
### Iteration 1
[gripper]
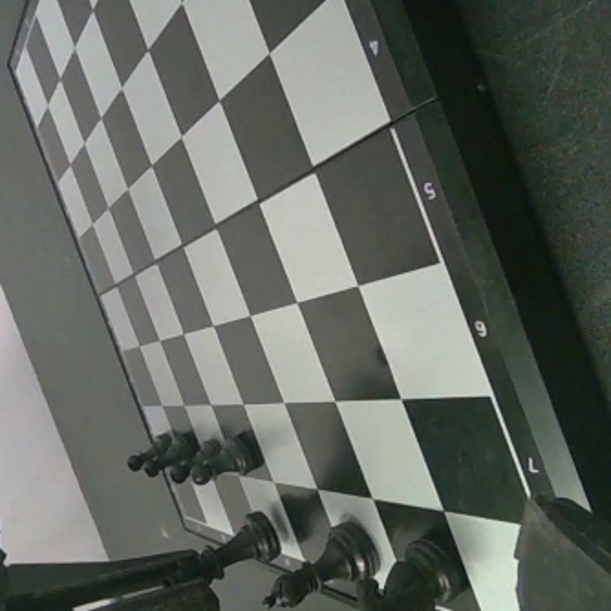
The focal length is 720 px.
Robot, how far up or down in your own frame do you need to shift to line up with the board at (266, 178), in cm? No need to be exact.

up: 1 cm


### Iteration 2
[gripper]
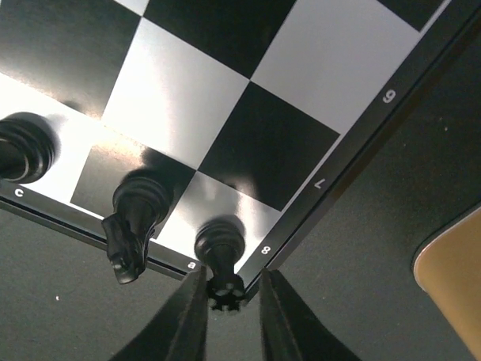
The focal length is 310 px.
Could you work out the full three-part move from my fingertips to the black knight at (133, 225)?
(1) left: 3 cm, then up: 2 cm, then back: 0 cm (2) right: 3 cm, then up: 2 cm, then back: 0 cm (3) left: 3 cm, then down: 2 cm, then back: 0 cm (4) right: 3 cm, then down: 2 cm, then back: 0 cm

1

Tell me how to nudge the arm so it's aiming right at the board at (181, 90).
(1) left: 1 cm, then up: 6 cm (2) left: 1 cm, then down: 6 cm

1


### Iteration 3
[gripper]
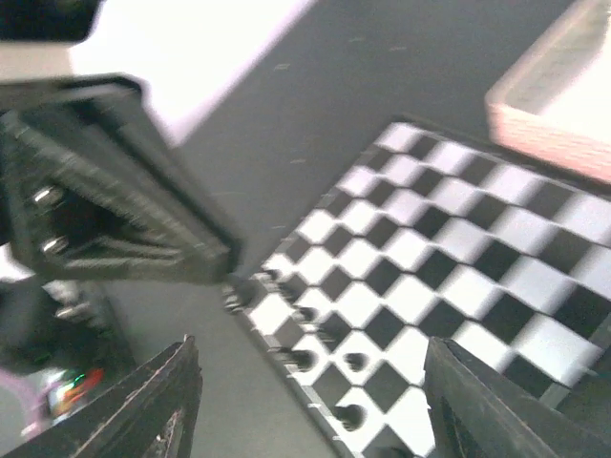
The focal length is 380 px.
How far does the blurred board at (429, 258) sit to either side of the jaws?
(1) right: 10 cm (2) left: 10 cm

1

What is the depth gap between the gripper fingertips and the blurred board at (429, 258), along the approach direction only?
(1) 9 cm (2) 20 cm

2

